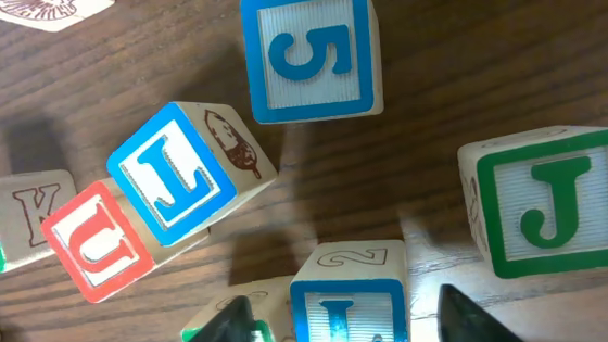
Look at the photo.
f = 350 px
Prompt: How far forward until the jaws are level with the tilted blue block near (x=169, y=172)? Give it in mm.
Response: That'd be 16 millimetres.

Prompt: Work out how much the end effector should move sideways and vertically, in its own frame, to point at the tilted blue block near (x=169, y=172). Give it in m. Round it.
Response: Go 0.04 metres left and 0.04 metres up.

